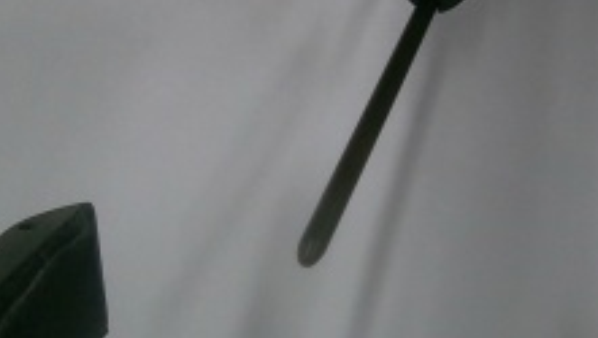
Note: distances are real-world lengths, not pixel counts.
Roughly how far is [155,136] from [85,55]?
0.04m

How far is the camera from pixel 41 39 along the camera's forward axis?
21.3 cm

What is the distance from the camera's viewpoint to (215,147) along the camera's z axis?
0.20 metres

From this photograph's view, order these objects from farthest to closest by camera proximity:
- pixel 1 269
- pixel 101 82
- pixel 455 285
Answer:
1. pixel 101 82
2. pixel 455 285
3. pixel 1 269

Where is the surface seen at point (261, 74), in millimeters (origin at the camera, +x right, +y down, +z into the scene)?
(-13, -34, 211)

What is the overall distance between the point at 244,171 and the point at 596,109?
127mm

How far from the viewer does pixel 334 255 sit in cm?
18.5

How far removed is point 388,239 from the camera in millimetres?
187

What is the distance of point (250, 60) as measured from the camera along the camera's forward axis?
213 millimetres

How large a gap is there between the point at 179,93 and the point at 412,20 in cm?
8.5

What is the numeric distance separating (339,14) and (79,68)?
9.6 centimetres

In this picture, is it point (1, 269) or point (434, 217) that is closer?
point (1, 269)

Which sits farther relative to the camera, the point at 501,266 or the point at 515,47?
the point at 515,47

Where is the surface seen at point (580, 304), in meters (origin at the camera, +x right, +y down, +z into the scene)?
(0.088, 0.042, 0.181)

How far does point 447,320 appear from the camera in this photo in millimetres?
177

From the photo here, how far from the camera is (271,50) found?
215 millimetres

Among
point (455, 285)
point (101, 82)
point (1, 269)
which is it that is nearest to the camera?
point (1, 269)

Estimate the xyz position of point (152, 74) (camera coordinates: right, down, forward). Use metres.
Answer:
(-0.052, -0.033, 0.209)

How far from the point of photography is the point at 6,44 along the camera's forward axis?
21.2 cm

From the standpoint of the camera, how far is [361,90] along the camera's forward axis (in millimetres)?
209

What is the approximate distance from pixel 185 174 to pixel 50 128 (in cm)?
5.0

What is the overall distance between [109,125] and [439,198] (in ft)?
0.37

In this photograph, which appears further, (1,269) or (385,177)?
(385,177)
